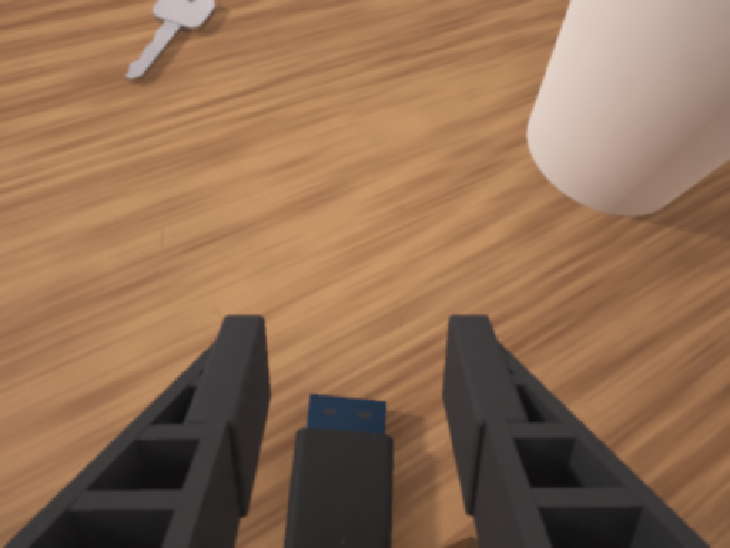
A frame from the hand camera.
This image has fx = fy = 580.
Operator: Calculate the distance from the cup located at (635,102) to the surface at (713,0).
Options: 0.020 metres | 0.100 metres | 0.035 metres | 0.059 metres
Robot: 0.035 metres
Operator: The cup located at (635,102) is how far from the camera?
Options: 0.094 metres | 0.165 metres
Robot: 0.165 metres
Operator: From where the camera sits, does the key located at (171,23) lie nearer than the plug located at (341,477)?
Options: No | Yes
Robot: No
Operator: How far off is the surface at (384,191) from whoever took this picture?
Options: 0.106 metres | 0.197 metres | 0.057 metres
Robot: 0.197 metres
